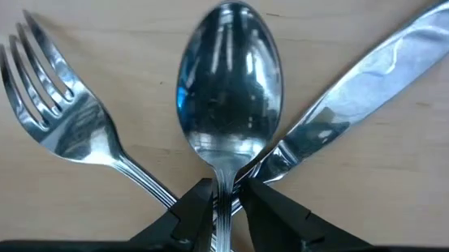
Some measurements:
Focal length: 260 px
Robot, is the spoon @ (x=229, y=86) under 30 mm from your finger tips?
no
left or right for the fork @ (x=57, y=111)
left
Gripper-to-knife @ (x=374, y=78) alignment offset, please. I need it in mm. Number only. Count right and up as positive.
46, 47
